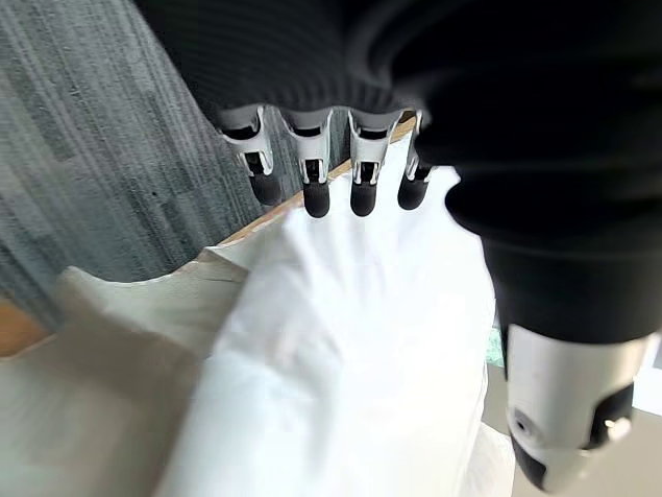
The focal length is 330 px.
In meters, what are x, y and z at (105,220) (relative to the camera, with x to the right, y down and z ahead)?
(-0.399, -0.048, 0.595)

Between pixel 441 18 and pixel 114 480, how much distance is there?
286mm

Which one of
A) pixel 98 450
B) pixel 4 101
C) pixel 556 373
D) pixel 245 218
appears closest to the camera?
pixel 556 373

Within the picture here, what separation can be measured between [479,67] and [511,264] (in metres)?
0.033

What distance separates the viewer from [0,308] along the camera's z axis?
426 millimetres

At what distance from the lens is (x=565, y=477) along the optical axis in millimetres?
68

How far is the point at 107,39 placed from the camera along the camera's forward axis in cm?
54.1

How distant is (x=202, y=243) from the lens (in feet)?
2.459

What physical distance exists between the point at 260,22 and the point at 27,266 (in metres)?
0.660

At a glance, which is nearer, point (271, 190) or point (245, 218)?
point (271, 190)

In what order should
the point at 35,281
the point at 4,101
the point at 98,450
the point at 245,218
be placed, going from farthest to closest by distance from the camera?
1. the point at 245,218
2. the point at 35,281
3. the point at 4,101
4. the point at 98,450

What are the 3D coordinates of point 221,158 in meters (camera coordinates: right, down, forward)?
(-0.240, -0.197, 0.736)

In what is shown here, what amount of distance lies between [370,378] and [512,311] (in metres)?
0.228

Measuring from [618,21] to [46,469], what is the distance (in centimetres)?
32.5

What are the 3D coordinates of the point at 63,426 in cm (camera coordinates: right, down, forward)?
(-19.4, 12.9, 23.3)

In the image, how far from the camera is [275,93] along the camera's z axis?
0.258 feet

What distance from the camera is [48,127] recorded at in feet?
1.679

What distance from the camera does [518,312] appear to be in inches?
2.42

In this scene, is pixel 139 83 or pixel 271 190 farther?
pixel 139 83

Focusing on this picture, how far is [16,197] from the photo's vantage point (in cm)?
49.9

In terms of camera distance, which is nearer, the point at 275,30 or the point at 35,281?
the point at 275,30

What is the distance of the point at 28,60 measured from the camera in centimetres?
47.9

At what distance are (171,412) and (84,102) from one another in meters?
0.536
